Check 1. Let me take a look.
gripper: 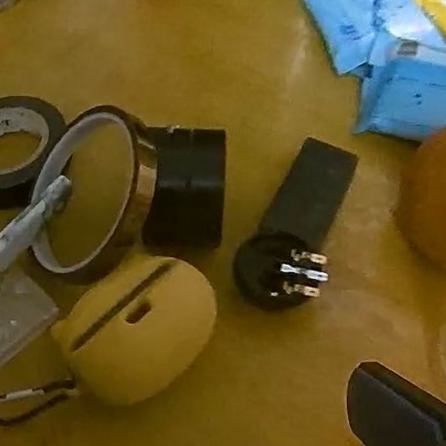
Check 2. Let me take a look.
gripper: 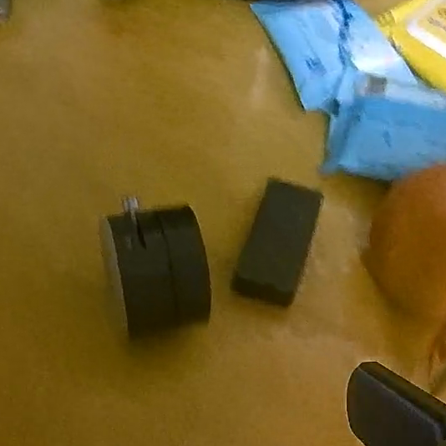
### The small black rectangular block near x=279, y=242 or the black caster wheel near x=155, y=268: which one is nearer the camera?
black caster wheel

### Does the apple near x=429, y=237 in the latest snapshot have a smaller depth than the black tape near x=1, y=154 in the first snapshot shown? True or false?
True

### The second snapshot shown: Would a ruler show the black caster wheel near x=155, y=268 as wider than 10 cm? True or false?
False

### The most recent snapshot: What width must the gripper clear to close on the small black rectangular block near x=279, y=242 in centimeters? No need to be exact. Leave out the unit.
3

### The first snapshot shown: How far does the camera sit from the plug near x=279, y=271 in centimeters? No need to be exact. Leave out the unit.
28

